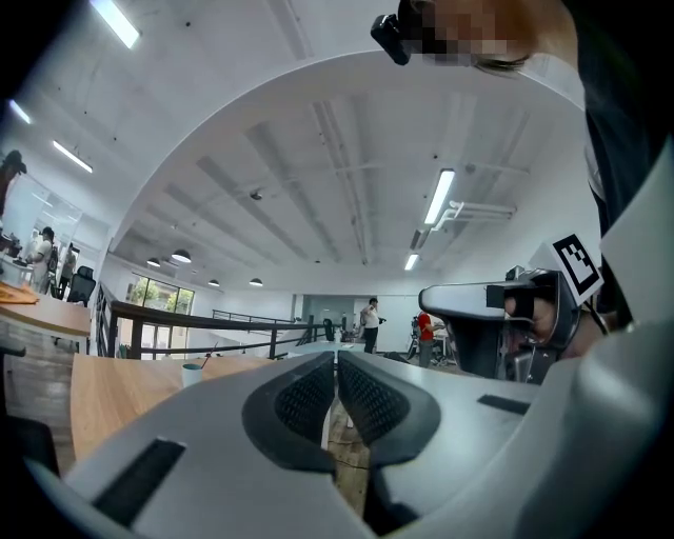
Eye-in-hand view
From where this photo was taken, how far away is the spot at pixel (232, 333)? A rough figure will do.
around 7.3 m

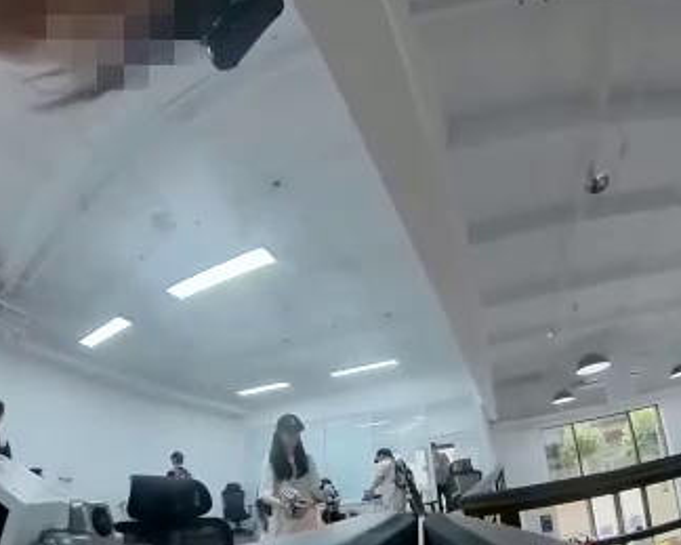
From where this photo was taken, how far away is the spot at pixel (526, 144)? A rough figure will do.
around 2.8 m

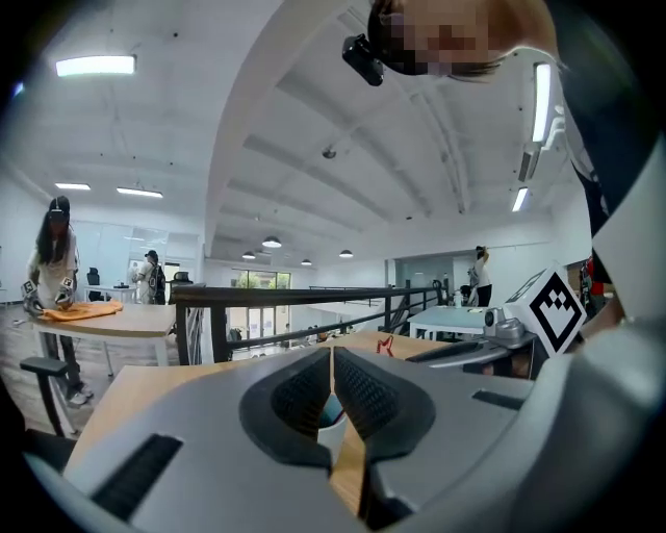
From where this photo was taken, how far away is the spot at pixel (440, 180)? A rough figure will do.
around 3.4 m

